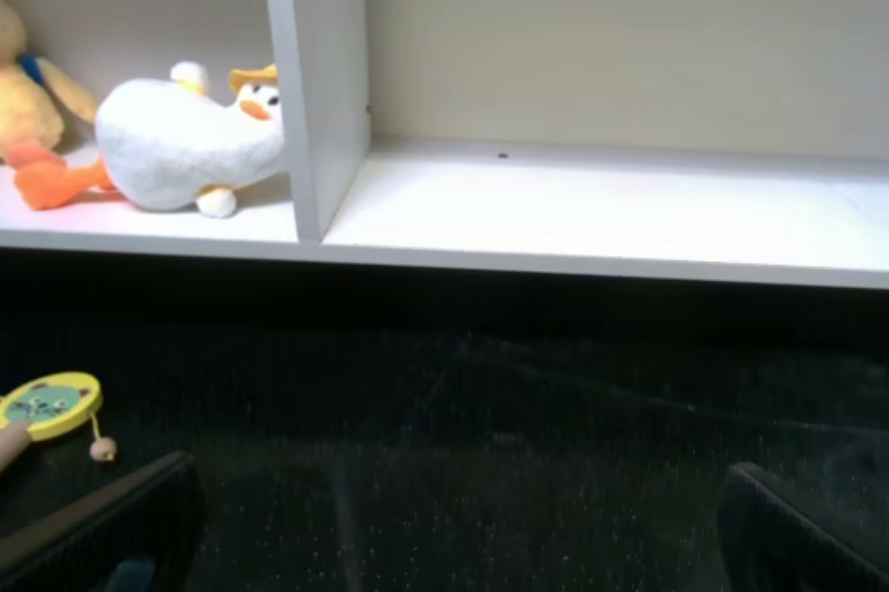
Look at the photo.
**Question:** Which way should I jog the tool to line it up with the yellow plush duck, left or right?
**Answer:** Left

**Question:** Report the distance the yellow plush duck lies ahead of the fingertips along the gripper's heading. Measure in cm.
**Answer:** 29.8 centimeters

